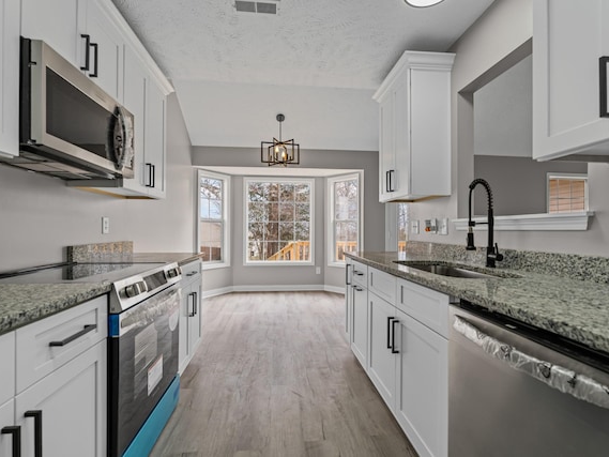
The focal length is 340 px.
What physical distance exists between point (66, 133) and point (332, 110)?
3952 millimetres

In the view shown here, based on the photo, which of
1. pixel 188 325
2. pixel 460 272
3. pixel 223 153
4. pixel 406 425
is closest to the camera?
pixel 406 425

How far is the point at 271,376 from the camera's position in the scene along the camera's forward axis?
2647mm

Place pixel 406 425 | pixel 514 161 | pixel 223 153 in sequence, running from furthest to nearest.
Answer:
pixel 223 153
pixel 514 161
pixel 406 425

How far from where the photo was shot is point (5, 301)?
3.26 feet

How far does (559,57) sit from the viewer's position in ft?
3.91

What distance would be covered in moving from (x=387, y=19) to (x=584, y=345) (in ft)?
7.51

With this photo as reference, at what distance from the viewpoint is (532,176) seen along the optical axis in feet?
13.3

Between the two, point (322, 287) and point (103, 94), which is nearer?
point (103, 94)

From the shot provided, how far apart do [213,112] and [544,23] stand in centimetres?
440

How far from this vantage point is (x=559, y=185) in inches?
163

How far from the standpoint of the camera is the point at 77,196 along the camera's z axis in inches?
90.9

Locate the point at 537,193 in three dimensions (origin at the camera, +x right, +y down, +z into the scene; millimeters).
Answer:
(2800, -424, 4049)

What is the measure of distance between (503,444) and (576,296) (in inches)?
19.4

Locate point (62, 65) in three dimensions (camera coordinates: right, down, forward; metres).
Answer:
(-1.02, -0.68, 1.46)

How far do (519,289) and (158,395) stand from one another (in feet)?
5.82

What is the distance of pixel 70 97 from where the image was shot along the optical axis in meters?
1.53

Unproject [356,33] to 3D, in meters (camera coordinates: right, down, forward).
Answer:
(0.38, -1.41, 2.47)

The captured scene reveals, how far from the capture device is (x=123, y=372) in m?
1.39

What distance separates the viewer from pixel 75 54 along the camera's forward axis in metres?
1.74

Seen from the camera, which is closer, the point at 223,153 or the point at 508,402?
the point at 508,402

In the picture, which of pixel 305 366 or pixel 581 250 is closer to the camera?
pixel 581 250

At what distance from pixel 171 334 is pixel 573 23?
2320 millimetres
